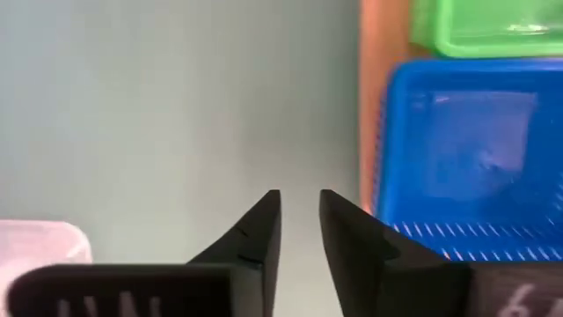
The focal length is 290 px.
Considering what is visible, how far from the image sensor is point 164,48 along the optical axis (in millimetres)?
222

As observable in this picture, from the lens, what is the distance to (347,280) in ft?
0.261

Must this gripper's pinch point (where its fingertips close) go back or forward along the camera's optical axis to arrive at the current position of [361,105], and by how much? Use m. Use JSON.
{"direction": "forward", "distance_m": 0.081}

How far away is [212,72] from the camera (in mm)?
226

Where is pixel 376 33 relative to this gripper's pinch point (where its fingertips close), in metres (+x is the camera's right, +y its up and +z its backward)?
(0.049, 0.096, -0.067)

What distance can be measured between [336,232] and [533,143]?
193 millimetres

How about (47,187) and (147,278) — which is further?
(47,187)

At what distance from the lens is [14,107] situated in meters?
0.237

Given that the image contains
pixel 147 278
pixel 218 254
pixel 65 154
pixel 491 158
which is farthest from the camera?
pixel 65 154

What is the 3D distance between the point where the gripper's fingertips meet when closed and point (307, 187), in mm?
138

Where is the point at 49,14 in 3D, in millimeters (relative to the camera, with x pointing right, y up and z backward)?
(-177, 111, -219)

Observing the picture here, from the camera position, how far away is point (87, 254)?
269mm

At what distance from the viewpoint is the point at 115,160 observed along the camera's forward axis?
0.245 meters

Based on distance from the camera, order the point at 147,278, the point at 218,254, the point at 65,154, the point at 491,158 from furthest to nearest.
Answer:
the point at 65,154 > the point at 491,158 > the point at 218,254 > the point at 147,278

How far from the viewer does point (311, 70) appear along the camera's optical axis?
22.3 centimetres

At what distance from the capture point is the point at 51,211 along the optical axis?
0.259 meters

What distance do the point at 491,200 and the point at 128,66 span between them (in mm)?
292

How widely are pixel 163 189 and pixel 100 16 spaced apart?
145 mm

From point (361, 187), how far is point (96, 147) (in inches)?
8.71

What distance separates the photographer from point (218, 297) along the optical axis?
0.035 m

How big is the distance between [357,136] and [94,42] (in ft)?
0.728

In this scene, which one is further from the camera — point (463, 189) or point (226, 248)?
point (463, 189)

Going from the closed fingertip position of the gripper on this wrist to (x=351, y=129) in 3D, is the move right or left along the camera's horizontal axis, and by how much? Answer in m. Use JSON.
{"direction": "right", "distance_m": 0.048}

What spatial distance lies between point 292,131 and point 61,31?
198 millimetres

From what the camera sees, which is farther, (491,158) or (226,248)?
(491,158)

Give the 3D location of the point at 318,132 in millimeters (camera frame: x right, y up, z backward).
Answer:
(32, 21, -234)

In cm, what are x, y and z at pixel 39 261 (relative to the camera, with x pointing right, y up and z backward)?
(-20.3, -8.7, -23.9)
